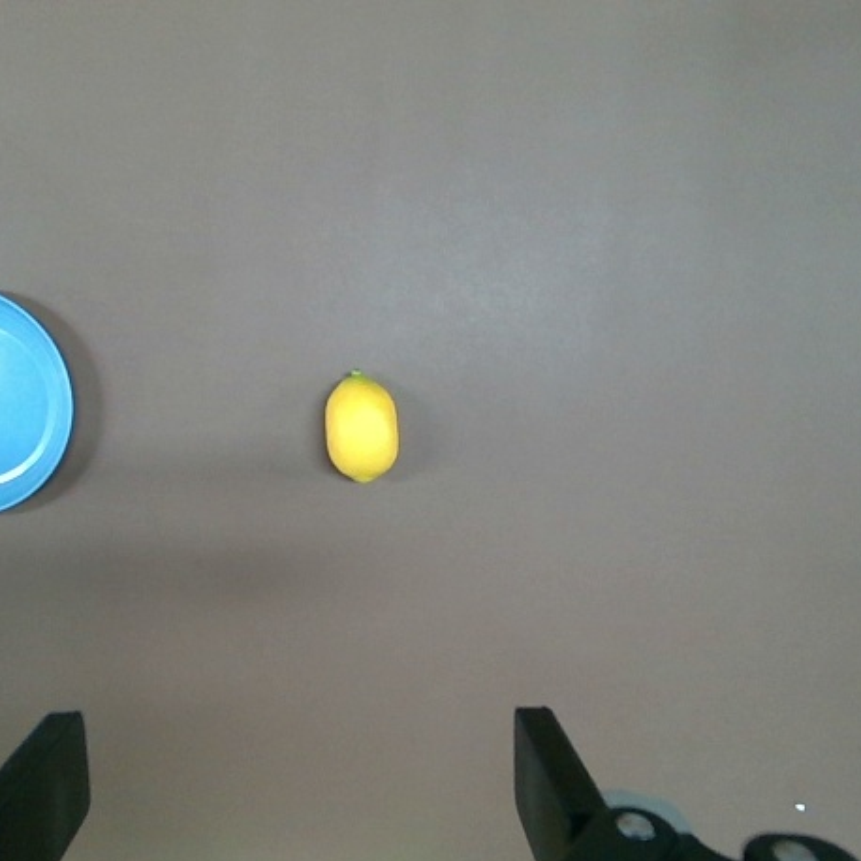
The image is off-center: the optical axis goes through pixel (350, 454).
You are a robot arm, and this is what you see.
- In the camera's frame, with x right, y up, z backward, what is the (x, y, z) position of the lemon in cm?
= (0.8, 3.6, -57.9)
